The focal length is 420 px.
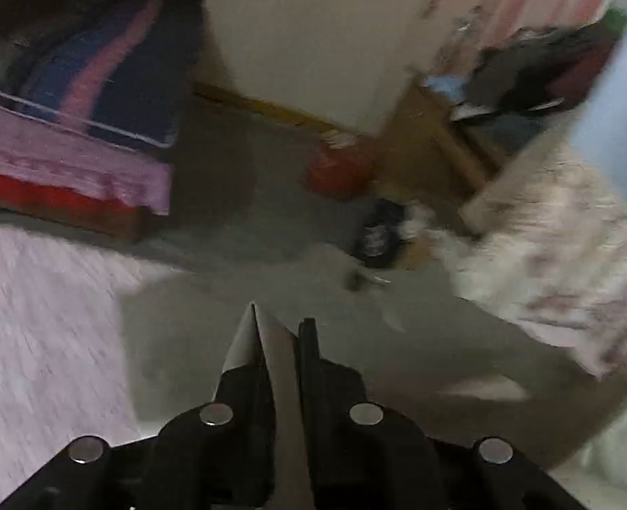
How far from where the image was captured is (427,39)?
90.89 inches

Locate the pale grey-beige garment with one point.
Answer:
(423, 372)

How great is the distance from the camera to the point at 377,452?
0.073 metres

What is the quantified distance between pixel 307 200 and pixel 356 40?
110.9 cm

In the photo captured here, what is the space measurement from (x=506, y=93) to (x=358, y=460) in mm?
1654

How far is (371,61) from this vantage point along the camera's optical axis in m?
2.374

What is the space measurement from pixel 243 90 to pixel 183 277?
2282mm

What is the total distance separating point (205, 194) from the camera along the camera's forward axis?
1682 millimetres

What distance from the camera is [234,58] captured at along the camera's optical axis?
7.340 feet

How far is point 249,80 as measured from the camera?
234.3cm

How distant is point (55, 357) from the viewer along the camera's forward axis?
0.265m

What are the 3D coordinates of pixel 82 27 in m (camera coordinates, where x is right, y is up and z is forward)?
(-0.828, 0.814, 1.175)

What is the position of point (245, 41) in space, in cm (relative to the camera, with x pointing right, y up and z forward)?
(-38.5, 123.0, 217.5)

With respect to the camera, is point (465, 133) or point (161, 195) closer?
point (161, 195)

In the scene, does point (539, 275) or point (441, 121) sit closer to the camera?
point (539, 275)

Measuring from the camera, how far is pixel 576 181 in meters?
0.486

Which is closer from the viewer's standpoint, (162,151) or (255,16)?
(162,151)

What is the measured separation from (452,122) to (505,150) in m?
0.302
